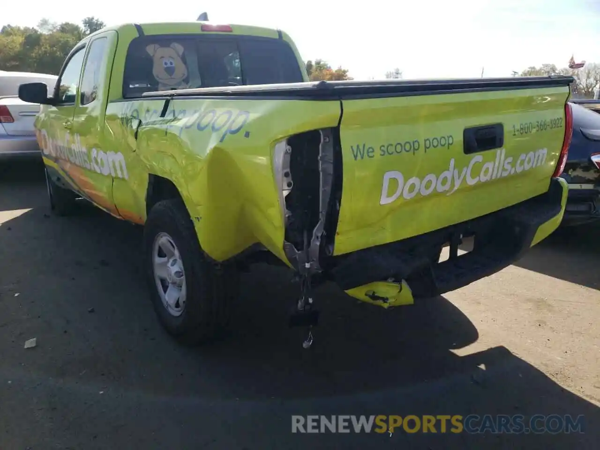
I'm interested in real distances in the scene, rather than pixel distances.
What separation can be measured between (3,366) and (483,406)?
2784mm

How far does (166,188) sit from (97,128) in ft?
3.85

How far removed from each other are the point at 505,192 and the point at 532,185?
12.7 inches

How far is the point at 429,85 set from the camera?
262 cm

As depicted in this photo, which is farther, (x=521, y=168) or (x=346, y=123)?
(x=521, y=168)

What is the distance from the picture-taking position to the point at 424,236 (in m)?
2.79

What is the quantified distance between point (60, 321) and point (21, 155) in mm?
5050

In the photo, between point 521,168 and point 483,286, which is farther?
point 483,286

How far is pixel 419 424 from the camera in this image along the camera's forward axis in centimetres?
267

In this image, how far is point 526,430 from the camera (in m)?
2.62

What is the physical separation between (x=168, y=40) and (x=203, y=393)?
9.53 feet

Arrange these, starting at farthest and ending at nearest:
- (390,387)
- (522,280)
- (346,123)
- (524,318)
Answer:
(522,280) > (524,318) > (390,387) > (346,123)

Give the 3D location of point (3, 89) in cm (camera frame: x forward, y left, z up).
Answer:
(933, 528, 242)

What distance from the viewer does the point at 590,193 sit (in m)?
4.94

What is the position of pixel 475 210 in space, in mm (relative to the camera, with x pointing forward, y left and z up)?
(2955, -987, 81)

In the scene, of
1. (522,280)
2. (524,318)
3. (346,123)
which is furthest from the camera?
(522,280)

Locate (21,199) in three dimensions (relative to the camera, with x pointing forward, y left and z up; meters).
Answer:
(7.46, 3.96, 0.36)

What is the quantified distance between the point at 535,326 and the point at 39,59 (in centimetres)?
5212

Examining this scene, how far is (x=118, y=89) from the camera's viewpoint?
13.3 feet

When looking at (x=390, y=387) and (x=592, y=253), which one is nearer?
(x=390, y=387)

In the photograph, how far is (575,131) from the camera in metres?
5.16

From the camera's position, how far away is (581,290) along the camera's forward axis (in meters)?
4.35

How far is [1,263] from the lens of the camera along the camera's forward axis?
484cm
